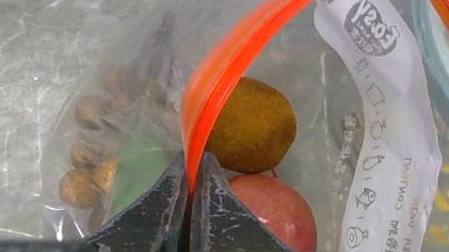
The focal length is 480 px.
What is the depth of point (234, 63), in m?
0.123
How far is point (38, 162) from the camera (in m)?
0.340
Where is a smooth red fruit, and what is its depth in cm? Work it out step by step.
Position in the image: (279, 214)
Edge pixels: (245, 175), (316, 241)
Apparent size = sqrt((316 - 245)^2 + (241 - 175)^2) = 97 px
Real size: about 5.1 cm
Depth = focal length * real size / apparent size = 480 * 5.1 / 97 = 25.2 cm
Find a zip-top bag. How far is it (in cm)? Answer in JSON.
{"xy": [404, 164], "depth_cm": 20.8}
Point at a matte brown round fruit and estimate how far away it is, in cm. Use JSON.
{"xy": [250, 124], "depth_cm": 26.5}
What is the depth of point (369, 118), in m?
0.216
